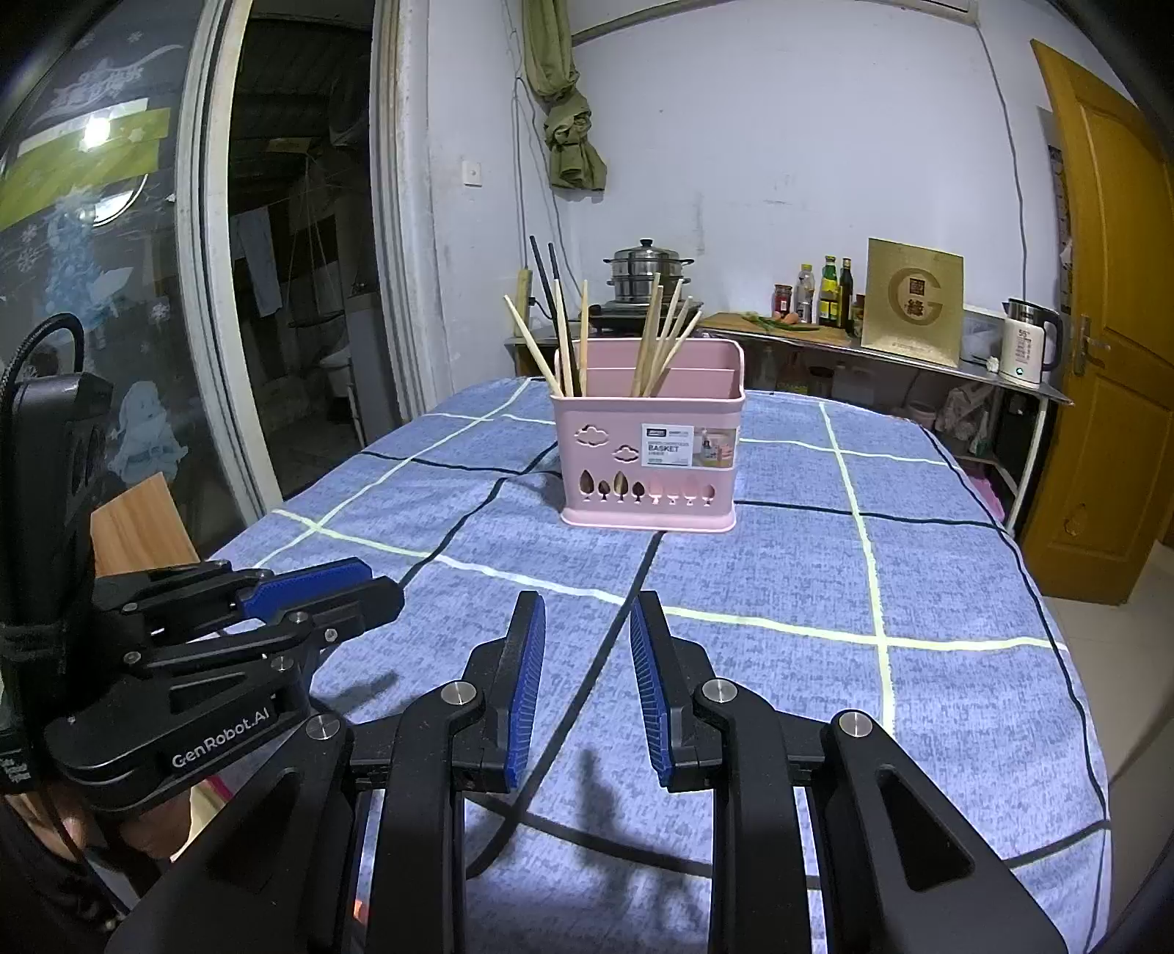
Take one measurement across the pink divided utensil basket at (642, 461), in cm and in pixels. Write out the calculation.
Physical size ≈ 13.7 cm
Edge pixels: (557, 435), (737, 435)
Size in pixels = 737 - 557 = 180 px
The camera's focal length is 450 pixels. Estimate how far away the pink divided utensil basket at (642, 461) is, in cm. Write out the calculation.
Distance from the camera = focal length * physical size / size in pixels = 450 * 13.7 / 180 = 34.2 cm
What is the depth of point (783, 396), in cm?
61.2
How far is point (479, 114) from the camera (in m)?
1.056
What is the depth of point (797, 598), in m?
0.273
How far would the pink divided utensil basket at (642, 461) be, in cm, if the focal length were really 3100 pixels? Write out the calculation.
Distance from the camera = focal length * physical size / size in pixels = 3100 * 13.7 / 180 = 235.9 cm
